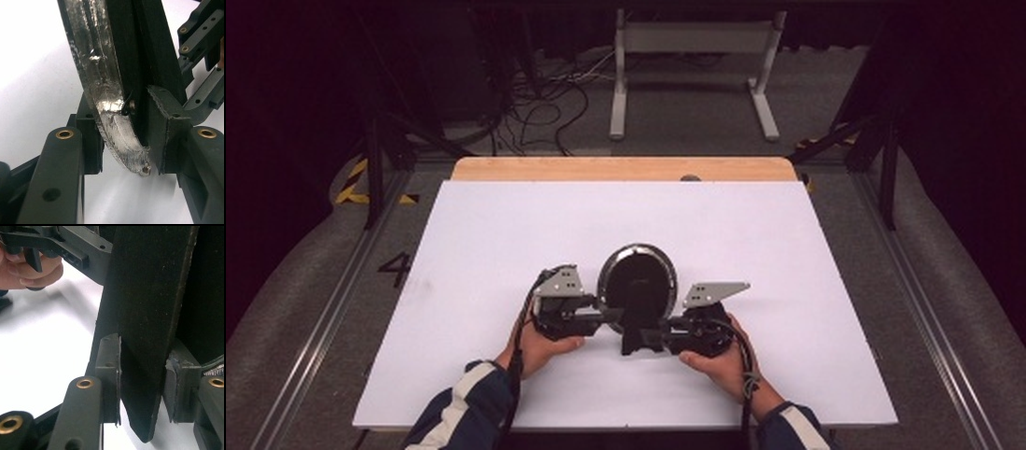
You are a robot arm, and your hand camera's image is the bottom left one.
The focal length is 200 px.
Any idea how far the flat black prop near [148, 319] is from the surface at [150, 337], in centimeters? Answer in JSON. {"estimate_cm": 0.7}
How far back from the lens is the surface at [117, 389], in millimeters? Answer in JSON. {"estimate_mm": 70}
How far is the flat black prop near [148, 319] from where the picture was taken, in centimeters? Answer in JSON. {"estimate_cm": 8.0}
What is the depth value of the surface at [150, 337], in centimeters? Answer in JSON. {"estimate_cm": 7.9}
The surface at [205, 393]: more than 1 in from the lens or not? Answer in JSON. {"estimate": true}
